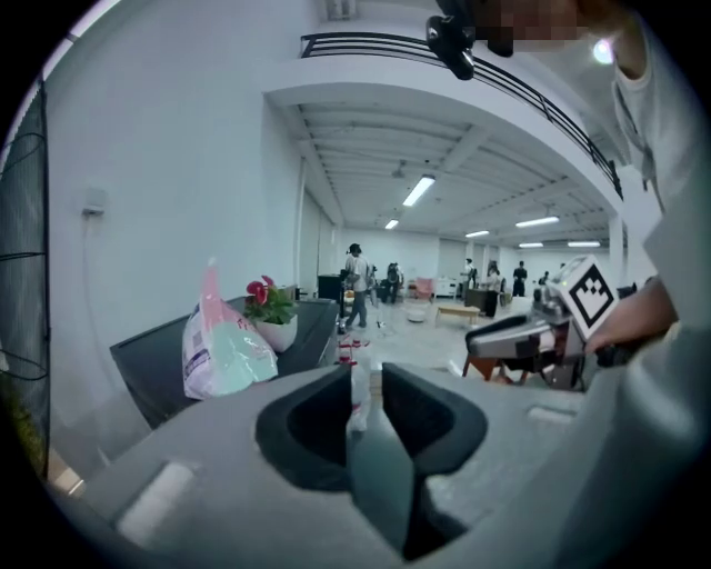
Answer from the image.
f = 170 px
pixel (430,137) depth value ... 147cm.
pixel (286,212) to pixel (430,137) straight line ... 186cm.
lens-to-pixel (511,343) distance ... 15cm.
